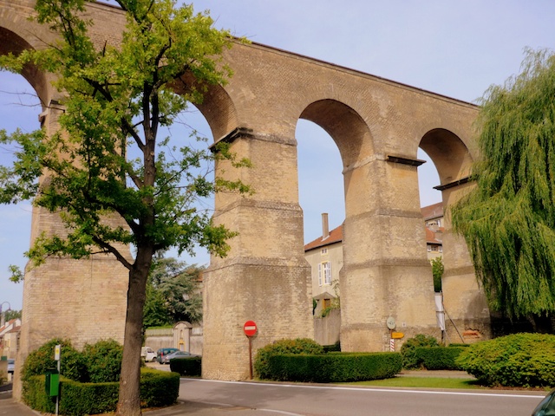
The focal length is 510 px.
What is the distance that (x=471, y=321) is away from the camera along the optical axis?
2391 centimetres

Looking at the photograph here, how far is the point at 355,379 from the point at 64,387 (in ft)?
28.7

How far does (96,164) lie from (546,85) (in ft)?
48.9

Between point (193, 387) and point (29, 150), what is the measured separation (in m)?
9.87

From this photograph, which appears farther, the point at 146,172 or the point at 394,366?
the point at 394,366

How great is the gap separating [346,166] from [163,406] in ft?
48.7

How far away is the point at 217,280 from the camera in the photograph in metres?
19.2

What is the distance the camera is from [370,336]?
2102 centimetres

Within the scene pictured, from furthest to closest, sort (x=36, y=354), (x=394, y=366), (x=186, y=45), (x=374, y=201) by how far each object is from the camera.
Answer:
(x=374, y=201) → (x=394, y=366) → (x=36, y=354) → (x=186, y=45)

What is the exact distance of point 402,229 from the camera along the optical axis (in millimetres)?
22016

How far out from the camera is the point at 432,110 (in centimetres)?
2469

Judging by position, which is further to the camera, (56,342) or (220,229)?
(56,342)

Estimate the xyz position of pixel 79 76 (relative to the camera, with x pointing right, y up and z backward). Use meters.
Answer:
(-3.91, 2.59, -10.07)

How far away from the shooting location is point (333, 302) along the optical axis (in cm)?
4300

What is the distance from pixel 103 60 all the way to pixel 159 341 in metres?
36.4

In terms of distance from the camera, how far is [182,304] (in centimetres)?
4719

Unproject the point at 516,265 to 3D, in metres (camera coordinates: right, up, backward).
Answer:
(7.78, -1.88, -16.62)

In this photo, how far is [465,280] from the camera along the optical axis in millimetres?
24672

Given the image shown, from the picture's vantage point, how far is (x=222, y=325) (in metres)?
18.5

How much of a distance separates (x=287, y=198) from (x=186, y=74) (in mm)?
5881

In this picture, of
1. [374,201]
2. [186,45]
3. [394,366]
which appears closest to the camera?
[186,45]

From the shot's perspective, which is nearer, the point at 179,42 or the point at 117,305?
the point at 179,42

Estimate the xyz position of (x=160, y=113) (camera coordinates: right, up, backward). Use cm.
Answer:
(-269, 219, -1178)
